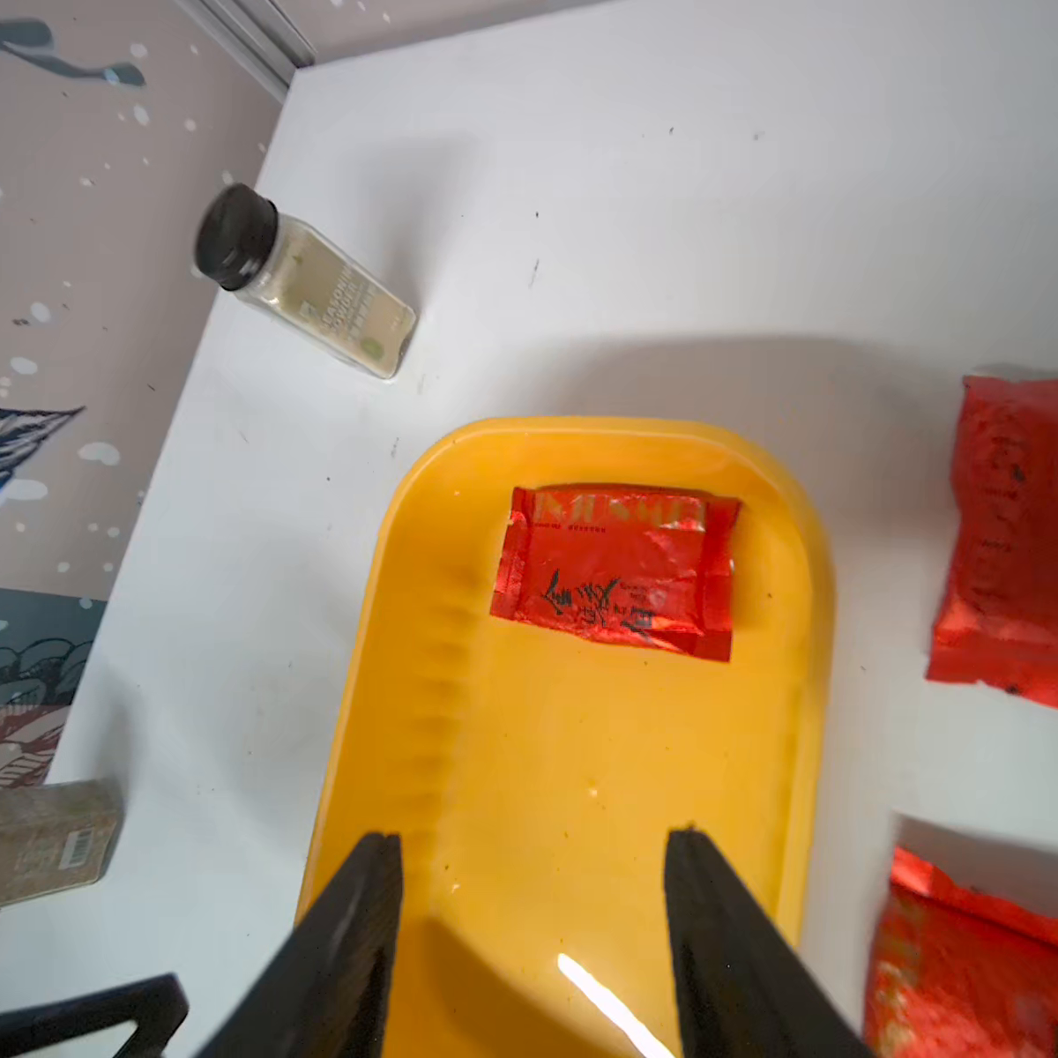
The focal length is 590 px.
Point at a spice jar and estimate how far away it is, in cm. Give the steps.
Position in the image: (263, 251)
Endpoints: (283, 320), (331, 244)
Apparent span = sqrt((331 - 283)**2 + (320 - 244)**2) = 90 px
Real span ~ 4.1 cm
Depth = focal length * real span / apparent span = 590 * 4.1 / 90 = 26.9 cm
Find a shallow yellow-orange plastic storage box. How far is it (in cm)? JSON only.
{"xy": [527, 747], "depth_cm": 25.1}
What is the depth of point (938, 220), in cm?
21.8
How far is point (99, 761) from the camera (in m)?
0.413
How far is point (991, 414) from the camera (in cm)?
18.0
